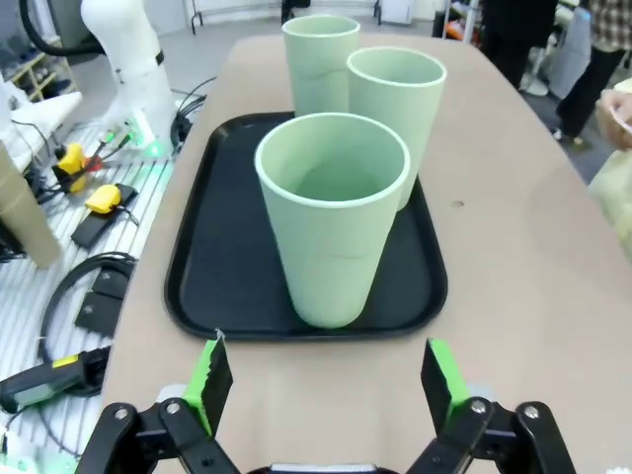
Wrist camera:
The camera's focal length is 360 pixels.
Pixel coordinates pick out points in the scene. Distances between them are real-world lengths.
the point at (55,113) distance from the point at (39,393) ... 801 mm
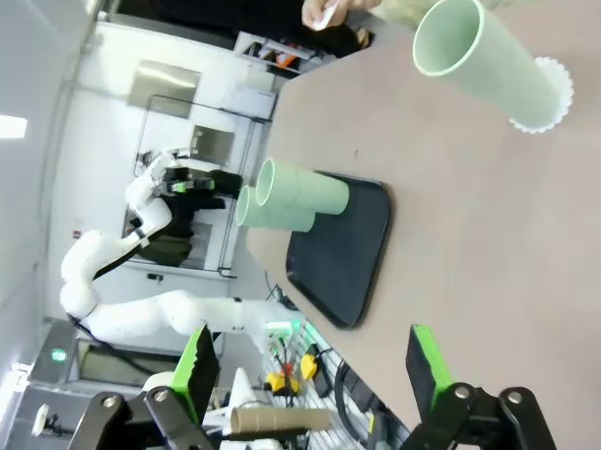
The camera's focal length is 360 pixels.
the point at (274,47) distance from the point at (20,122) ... 2488 mm
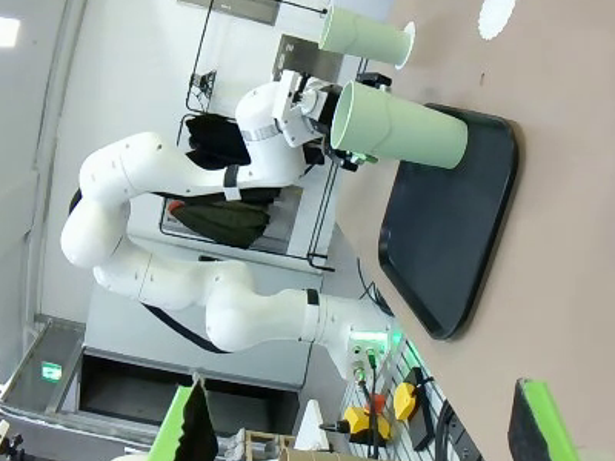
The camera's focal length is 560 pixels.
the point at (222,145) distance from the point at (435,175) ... 3557 mm
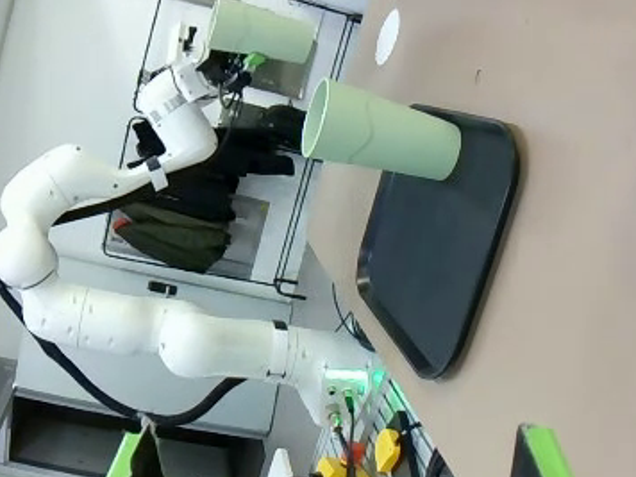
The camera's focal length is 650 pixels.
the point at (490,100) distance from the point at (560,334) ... 284 mm
